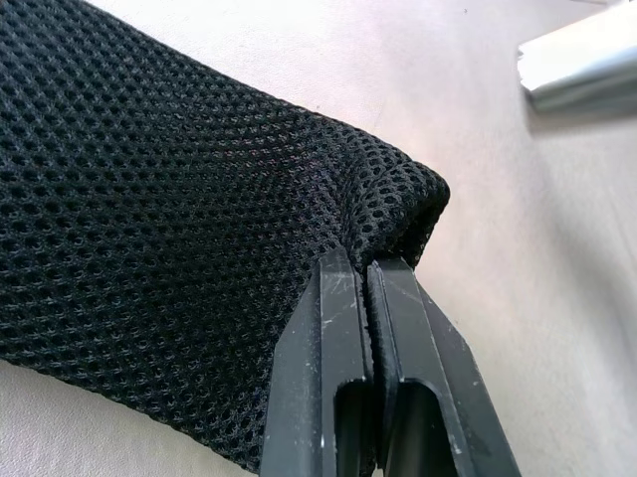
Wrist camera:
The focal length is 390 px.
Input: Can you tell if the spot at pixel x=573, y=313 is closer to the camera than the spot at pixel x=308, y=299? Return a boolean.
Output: false
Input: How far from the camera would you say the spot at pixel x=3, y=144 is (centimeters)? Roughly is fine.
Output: about 9 cm
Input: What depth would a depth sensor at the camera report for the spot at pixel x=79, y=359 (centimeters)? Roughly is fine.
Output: about 8 cm
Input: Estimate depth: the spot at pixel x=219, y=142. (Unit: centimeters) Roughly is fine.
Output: about 11 cm
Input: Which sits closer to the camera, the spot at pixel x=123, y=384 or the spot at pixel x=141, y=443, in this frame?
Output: the spot at pixel x=123, y=384
